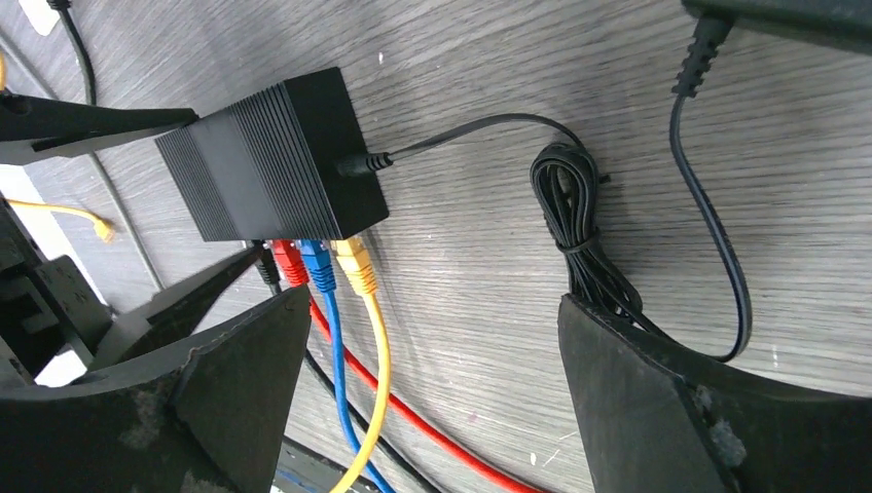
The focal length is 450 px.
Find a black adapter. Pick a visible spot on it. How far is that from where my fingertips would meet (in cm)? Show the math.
Where the fingertips would meet: pixel (429, 298), depth ≈ 14.9 cm
Black adapter: pixel (252, 158), depth ≈ 19.8 cm
Forward = object depth - fingertip depth = 19.8 - 14.9 = 4.9 cm
Right of the fingertips ≈ -8.0 cm
Down from the fingertips ≈ -5.7 cm
Distance = √(forward² + right² + down²) = √(4.9² + (-8.0)² + (-5.7)²) = 11.0 cm
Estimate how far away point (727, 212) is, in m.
0.119
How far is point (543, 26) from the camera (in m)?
0.126
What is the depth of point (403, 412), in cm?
25.8
